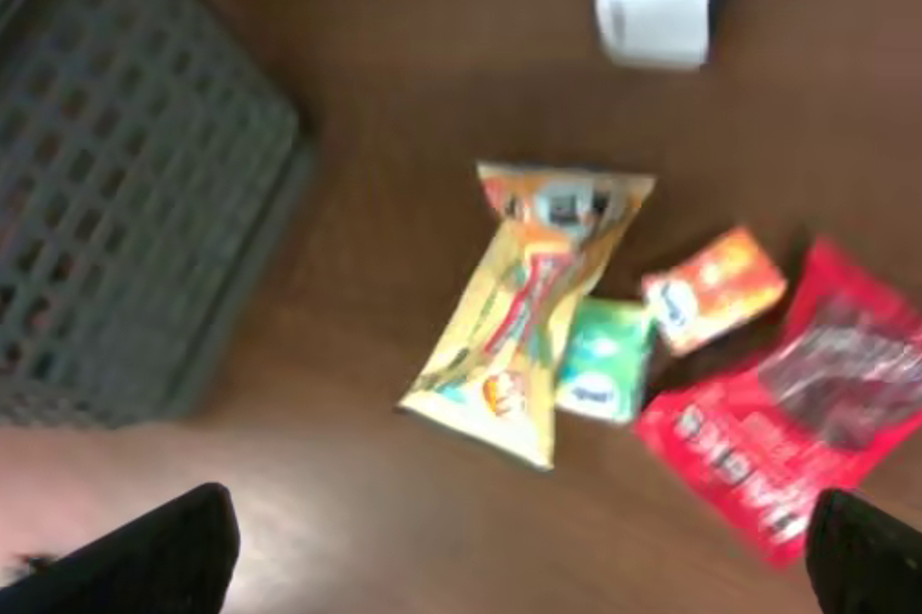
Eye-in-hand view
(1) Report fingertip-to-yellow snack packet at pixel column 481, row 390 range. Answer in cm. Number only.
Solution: 29
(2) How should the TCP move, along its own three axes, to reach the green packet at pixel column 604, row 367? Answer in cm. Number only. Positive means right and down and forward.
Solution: (5, 12, 25)
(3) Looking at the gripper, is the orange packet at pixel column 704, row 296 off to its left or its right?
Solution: right
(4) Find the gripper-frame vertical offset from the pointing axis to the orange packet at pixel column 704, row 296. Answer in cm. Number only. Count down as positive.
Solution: 8
